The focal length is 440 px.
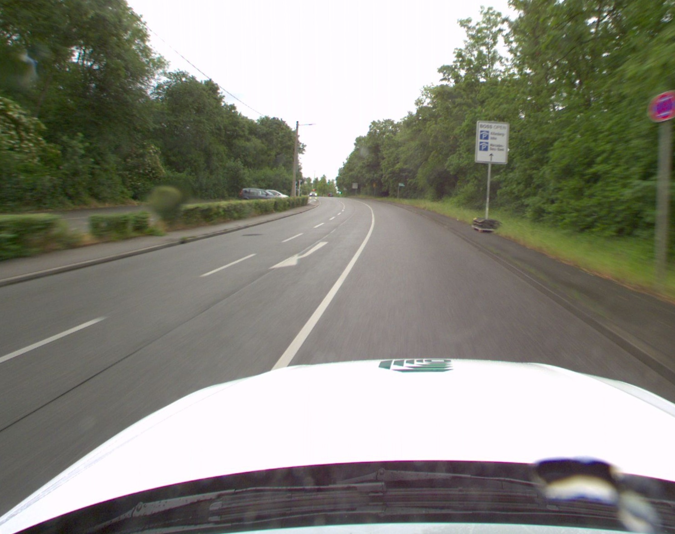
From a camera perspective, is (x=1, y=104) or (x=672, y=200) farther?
(x=1, y=104)

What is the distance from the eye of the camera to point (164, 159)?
5203 centimetres

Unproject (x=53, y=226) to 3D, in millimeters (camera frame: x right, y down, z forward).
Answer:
(-6646, -1057, 11849)

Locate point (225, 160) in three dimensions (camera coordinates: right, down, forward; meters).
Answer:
(-15.00, -14.75, 63.04)

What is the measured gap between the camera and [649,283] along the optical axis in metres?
6.02

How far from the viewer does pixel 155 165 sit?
4470cm

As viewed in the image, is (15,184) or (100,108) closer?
(15,184)

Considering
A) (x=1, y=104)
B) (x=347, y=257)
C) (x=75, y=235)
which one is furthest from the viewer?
(x=1, y=104)

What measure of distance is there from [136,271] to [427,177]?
126ft

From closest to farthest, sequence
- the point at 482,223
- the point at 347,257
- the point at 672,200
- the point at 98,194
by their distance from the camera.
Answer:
the point at 672,200 → the point at 347,257 → the point at 482,223 → the point at 98,194

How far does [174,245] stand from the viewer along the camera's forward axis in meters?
14.5

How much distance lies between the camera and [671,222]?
940cm

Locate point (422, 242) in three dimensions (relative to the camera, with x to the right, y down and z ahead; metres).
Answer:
(2.72, -0.73, 13.59)

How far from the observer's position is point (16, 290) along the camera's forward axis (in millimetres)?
8497

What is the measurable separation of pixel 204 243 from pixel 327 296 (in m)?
8.92

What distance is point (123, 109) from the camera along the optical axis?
36.5 m

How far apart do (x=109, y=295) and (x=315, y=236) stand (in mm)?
9252

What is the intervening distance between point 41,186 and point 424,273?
27962 millimetres

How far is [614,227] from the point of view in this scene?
11.4 m

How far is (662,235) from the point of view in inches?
325

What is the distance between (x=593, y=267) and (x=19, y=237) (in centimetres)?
1205

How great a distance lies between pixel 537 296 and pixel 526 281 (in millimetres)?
1124

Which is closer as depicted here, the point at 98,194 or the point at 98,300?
the point at 98,300
